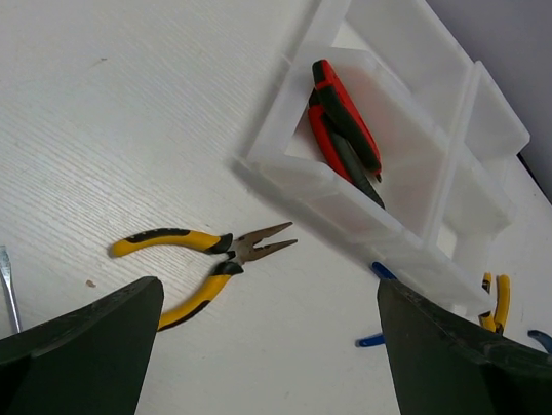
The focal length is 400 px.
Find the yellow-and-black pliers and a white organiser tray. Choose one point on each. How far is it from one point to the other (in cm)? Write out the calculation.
Yellow-and-black pliers: at (241, 251), depth ≈ 34.9 cm
White organiser tray: at (444, 125), depth ≈ 42.7 cm
Gap across the image ≈ 24.6 cm
Depth gap = 42.7 - 34.9 = 7.8 cm
Distance = √(gap across the image² + depth gap²) = √(24.6² + 7.8²) = 25.8 cm
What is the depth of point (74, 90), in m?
0.291
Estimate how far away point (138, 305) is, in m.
0.128
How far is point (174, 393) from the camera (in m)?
0.315
